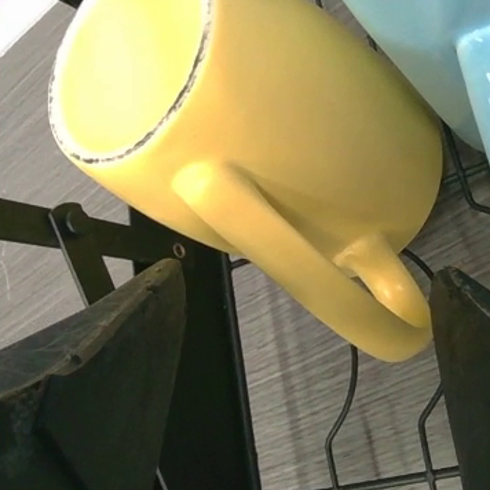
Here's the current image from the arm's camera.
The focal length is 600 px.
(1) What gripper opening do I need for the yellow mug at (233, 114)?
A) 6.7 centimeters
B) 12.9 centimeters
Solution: A)
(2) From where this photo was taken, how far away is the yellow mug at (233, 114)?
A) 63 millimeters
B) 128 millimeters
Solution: B)
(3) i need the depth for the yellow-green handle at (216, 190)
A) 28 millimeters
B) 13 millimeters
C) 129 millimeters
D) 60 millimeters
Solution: C)
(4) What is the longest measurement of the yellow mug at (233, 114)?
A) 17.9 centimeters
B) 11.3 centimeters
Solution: B)
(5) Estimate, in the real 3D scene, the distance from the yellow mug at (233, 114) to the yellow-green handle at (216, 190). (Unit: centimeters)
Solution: 1.7 centimeters
